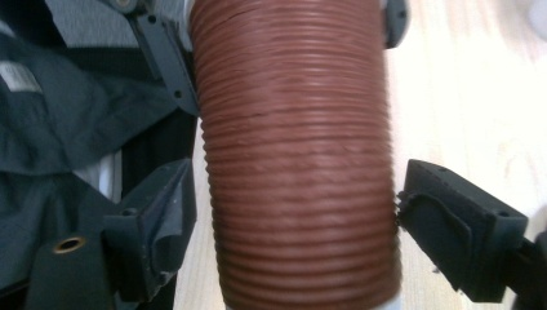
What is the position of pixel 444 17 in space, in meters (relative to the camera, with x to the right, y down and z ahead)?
(0.160, -0.128, 0.258)

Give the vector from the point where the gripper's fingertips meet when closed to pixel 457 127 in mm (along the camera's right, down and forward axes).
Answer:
(142, -32, 115)

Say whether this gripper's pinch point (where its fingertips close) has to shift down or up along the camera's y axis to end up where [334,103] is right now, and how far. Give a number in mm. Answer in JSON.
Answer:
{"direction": "up", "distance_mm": 22}

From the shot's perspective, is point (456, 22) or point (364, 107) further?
point (456, 22)

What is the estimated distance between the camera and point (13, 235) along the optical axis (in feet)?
0.744

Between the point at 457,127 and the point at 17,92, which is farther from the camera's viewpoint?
the point at 17,92

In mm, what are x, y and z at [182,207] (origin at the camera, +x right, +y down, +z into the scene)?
(-26, 15, 82)

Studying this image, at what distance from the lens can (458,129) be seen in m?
0.227

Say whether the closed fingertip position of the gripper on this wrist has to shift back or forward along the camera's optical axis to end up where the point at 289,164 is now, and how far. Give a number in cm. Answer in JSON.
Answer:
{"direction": "back", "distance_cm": 4.0}

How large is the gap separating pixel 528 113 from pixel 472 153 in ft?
0.237

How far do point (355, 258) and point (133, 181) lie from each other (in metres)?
0.264

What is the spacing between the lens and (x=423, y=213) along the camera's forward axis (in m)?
0.085

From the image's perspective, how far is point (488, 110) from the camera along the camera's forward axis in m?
0.236

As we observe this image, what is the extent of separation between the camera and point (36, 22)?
36.6cm

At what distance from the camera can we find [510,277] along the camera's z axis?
65mm

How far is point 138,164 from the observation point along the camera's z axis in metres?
0.287

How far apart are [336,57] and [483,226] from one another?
55 mm

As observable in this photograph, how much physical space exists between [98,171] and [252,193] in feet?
0.849

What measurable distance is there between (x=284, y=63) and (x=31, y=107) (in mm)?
302

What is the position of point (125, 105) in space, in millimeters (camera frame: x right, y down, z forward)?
(-161, -56, 306)

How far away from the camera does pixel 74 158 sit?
0.865ft

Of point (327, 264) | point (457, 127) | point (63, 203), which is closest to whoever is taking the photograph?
point (327, 264)

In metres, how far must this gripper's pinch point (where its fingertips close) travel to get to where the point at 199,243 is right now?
0.099

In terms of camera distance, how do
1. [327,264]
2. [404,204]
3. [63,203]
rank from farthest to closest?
[63,203] > [404,204] > [327,264]

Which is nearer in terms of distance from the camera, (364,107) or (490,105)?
(364,107)

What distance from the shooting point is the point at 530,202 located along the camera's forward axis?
0.712 ft

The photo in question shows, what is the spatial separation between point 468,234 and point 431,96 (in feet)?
0.647
